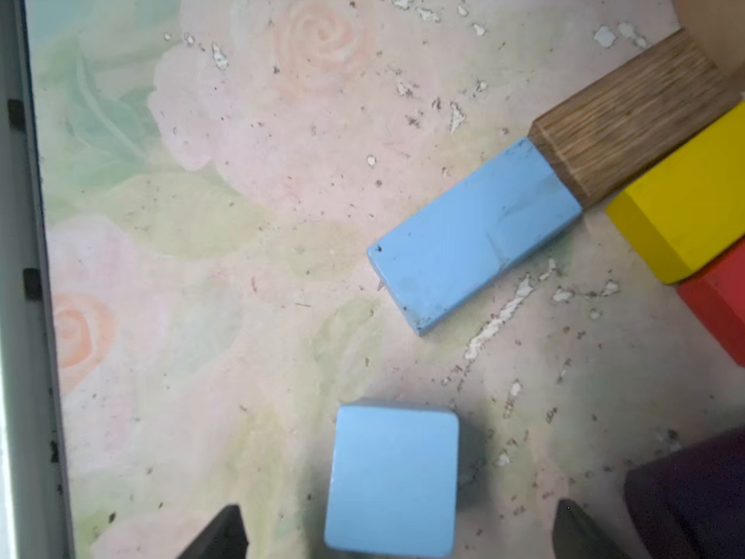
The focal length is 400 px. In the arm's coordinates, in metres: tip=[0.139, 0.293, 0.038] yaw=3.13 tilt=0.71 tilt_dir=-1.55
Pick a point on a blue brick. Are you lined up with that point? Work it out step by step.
Blue brick: pixel (508, 209)
Where the gripper would land if it went straight down: (391, 520)
Error right in the image: about 0.034 m
Error up in the image: about 0.076 m
Image right, in the arm's axes = (cos(yaw), sin(yaw)) = (cos(3.13), sin(3.13)) = (-1.000, 0.012)
Image up, in the arm's axes = (-sin(yaw), cos(yaw)) = (-0.012, -1.000)
Move = error right * image right + error up * image up = 0.034 * (-1.000, 0.012) + 0.076 * (-0.012, -1.000) = (-0.035, -0.076) m
New position = tip + move = (0.139, 0.293) + (-0.035, -0.076) = (0.104, 0.217) m
Length of the move = sqrt((-0.035)^2 + (-0.076)^2) = 0.084 m
Lined up (within 0.02 m)? 0.084 >= 0.02, so no
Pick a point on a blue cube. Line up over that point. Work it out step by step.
Blue cube: pixel (396, 444)
Where the gripper would land if it went straight down: (391, 520)
Error right in the image: about 0.002 m
Error up in the image: about 0.016 m
Image right, in the arm's axes = (cos(yaw), sin(yaw)) = (cos(3.13), sin(3.13)) = (-1.000, 0.012)
Image up, in the arm's axes = (-sin(yaw), cos(yaw)) = (-0.012, -1.000)
Move = error right * image right + error up * image up = 0.002 * (-1.000, 0.012) + 0.016 * (-0.012, -1.000) = (-0.002, -0.016) m
New position = tip + move = (0.139, 0.293) + (-0.002, -0.016) = (0.137, 0.277) m
Length of the move = sqrt((-0.002)^2 + (-0.016)^2) = 0.016 m
Lined up already (within 0.02 m)? 0.016 < 0.02, so yes
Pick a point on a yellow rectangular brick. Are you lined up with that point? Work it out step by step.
Yellow rectangular brick: pixel (727, 179)
Where the gripper would land if it went straight down: (391, 520)
Error right in the image: about 0.098 m
Error up in the image: about 0.085 m
Image right, in the arm's axes = (cos(yaw), sin(yaw)) = (cos(3.13), sin(3.13)) = (-1.000, 0.012)
Image up, in the arm's axes = (-sin(yaw), cos(yaw)) = (-0.012, -1.000)
Move = error right * image right + error up * image up = 0.098 * (-1.000, 0.012) + 0.085 * (-0.012, -1.000) = (-0.099, -0.084) m
New position = tip + move = (0.139, 0.293) + (-0.099, -0.084) = (0.040, 0.209) m
Length of the move = sqrt((-0.099)^2 + (-0.084)^2) = 0.130 m
Lined up (within 0.02 m)? 0.130 >= 0.02, so no
